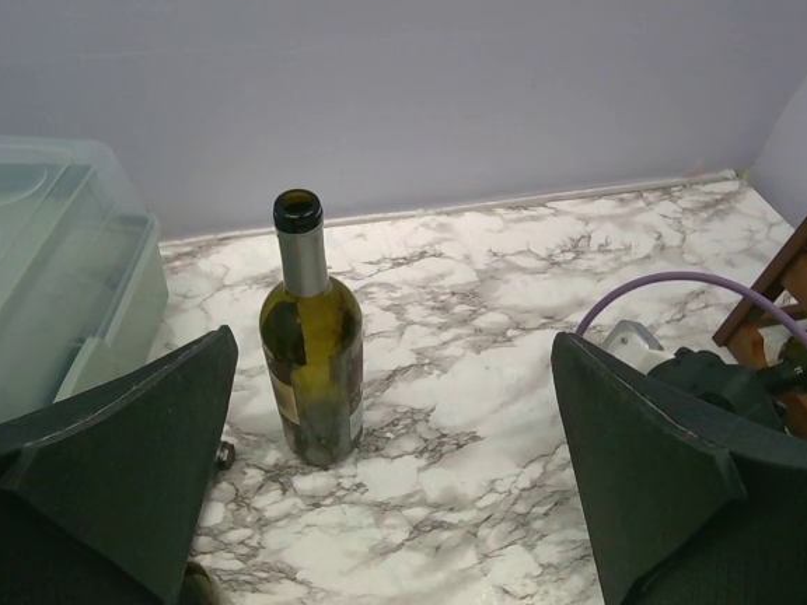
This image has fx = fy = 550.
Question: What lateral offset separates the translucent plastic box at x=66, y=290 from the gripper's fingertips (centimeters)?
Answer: left: 26.6

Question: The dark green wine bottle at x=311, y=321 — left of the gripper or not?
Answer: yes

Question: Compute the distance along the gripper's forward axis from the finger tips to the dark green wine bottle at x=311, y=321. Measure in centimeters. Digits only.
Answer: 13.3

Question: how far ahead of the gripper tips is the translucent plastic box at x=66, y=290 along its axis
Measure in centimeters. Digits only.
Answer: 18.1

